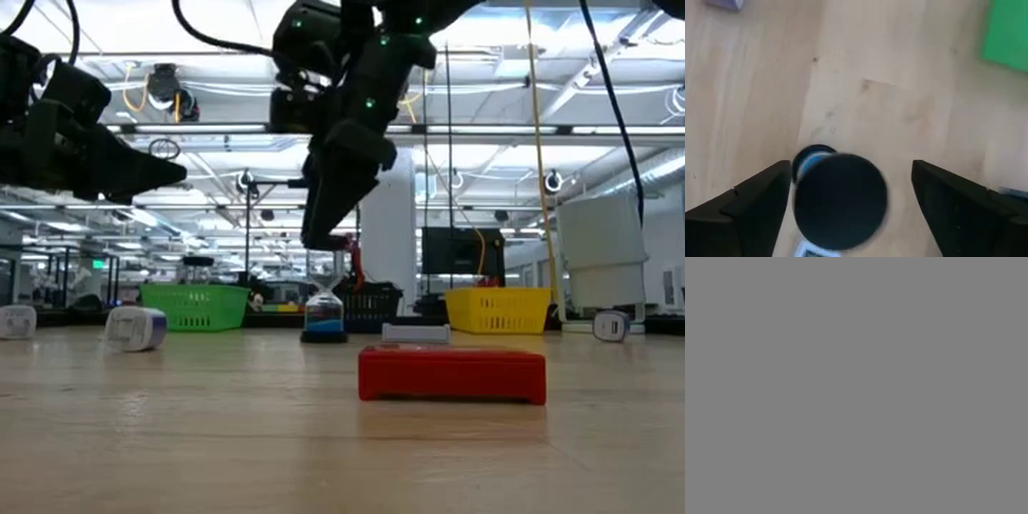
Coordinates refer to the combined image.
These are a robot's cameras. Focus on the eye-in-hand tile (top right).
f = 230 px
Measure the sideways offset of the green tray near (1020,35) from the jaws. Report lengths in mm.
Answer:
150 right
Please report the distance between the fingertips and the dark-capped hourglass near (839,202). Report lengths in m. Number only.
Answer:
0.016
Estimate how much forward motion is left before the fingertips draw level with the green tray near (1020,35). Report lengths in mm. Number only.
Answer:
111
